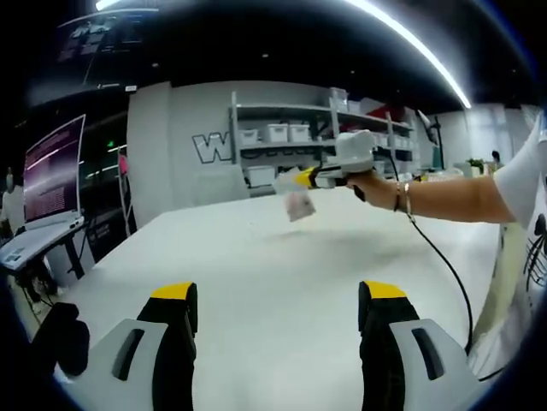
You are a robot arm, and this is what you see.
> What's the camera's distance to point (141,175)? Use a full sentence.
The distance between the camera and point (141,175) comes out to 2.29 m.
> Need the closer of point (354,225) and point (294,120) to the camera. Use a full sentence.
The nearer to the camera, of point (354,225) and point (294,120), is point (354,225).
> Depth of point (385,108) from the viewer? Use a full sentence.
Point (385,108) has a depth from the camera of 3.30 m.
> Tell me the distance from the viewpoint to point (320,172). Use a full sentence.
The camera is separated from point (320,172) by 0.38 m.
